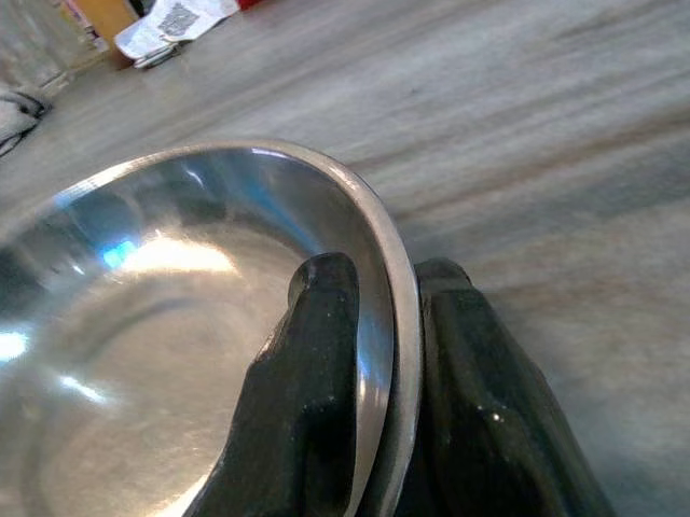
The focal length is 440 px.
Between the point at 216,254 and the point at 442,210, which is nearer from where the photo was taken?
the point at 442,210

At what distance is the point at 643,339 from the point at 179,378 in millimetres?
124

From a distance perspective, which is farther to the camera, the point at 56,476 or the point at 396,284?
the point at 56,476

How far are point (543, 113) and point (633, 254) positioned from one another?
0.219 ft

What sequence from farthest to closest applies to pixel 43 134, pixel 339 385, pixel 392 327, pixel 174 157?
pixel 43 134 > pixel 174 157 > pixel 392 327 > pixel 339 385

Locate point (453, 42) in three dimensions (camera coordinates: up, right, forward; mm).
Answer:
(103, 53, 213)

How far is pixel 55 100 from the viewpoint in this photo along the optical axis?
0.458 meters

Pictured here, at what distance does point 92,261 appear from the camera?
0.170m

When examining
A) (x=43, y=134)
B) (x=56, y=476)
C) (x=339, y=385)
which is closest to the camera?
(x=339, y=385)

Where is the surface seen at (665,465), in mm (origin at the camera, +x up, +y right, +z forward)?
(-37, 55, 75)

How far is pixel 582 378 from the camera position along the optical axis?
0.089 meters

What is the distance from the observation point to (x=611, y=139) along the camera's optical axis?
12.9cm

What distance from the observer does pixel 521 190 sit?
5.08 inches

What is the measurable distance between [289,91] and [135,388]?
0.178 m

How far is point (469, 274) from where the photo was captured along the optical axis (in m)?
0.116

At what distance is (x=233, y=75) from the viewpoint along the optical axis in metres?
0.307

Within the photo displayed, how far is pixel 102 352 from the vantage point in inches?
6.10

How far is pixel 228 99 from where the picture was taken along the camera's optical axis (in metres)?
0.277

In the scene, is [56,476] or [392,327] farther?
[56,476]

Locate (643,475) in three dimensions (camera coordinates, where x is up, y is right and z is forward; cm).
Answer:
(-3.8, 5.1, 7.5)

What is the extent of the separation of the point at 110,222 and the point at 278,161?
0.076m

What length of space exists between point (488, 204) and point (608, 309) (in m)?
0.046

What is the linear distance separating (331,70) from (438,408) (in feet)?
0.725
